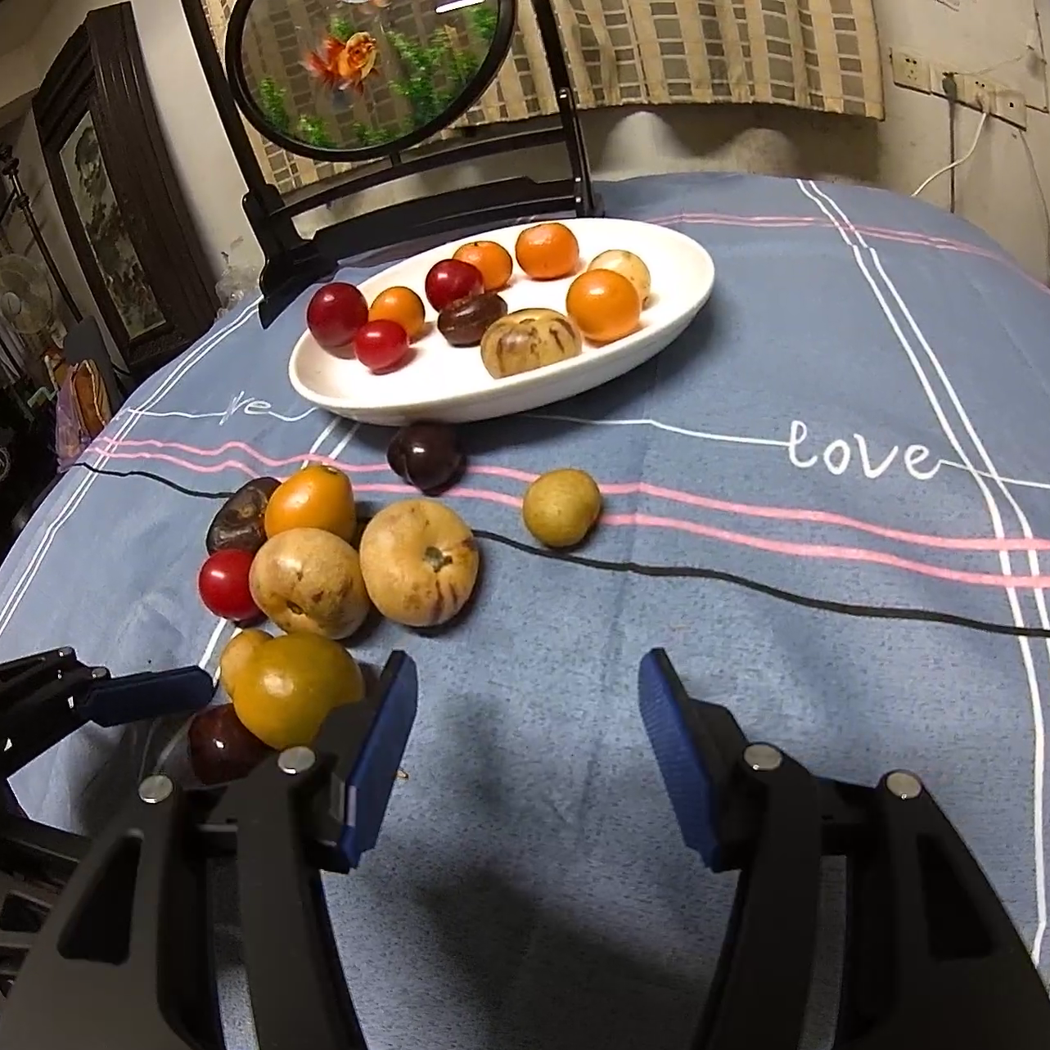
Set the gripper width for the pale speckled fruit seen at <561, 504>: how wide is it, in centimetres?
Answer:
roughly 2.8 centimetres
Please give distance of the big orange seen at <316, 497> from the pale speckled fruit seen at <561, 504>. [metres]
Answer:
roughly 0.092 metres
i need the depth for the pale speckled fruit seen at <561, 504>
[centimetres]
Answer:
roughly 16.7 centimetres
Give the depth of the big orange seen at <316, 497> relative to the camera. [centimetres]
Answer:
roughly 17.9 centimetres
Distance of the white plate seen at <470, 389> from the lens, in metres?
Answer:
roughly 0.187 metres
